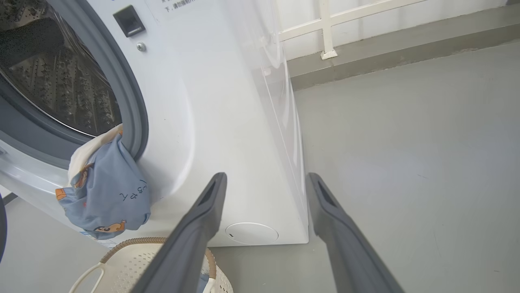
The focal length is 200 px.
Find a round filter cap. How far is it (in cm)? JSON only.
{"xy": [252, 233], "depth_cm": 37.9}
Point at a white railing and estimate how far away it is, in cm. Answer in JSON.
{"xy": [325, 28], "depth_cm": 81.1}
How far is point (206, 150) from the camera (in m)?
0.244
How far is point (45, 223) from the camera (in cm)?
73.9
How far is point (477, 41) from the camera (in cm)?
69.0
